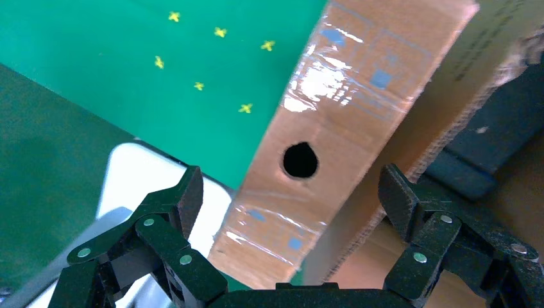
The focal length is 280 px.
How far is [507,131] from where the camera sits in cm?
38.0

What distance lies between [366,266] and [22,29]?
582 millimetres

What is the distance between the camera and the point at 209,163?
0.423 m

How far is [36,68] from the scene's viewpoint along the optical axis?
418 mm

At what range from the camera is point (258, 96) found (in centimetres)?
37.0

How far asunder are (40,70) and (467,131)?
633mm

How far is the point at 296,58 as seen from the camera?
344 millimetres

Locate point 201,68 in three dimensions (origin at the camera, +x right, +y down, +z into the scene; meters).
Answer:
(-0.096, -0.117, 0.370)

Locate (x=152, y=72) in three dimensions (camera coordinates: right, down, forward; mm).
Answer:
(-168, -118, 385)

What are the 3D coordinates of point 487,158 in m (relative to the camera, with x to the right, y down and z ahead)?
(0.308, 0.001, 0.401)

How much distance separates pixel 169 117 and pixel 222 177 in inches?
4.64

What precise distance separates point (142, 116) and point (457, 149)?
1.517 ft

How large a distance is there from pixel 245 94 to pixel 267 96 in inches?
1.16

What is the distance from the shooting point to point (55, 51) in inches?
15.83

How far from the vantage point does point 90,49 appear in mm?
391

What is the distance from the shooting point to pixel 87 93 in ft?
1.368

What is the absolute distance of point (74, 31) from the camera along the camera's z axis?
1.262 feet

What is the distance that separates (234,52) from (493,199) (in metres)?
0.426
